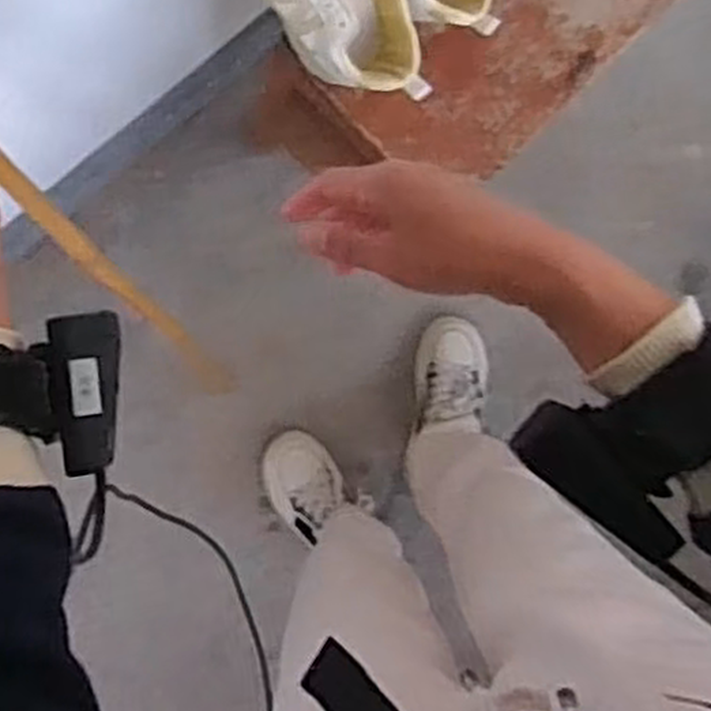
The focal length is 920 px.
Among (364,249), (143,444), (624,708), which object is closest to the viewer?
(364,249)

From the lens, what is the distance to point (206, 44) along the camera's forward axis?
37.34 inches

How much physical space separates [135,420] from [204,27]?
1.647ft

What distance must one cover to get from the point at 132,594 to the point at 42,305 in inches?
15.20

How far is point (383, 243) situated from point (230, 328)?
0.89 metres

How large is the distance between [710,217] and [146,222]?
0.80 metres

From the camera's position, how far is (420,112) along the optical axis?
0.77 m

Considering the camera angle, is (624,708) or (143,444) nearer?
(624,708)

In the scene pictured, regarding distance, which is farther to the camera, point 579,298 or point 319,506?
point 319,506

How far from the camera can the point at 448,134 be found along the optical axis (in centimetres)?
77.5

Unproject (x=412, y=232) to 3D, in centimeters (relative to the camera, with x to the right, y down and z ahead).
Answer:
(2.4, -5.5, 40.5)

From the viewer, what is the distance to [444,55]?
2.510ft

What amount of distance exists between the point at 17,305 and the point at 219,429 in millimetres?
333

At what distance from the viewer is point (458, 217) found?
39.1 cm

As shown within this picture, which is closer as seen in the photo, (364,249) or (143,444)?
(364,249)

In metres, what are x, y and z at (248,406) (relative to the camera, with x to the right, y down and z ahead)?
(-0.150, 0.063, 1.283)

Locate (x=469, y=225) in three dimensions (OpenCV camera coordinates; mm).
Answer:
(47, -56, 389)

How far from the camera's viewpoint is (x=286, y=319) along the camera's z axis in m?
1.29

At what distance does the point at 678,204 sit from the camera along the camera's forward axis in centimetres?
136.3

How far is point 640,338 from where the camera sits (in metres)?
0.38

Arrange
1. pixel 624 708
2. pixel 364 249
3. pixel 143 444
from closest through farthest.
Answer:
1. pixel 364 249
2. pixel 624 708
3. pixel 143 444

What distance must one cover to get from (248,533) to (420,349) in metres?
0.33

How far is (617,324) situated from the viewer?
377 mm
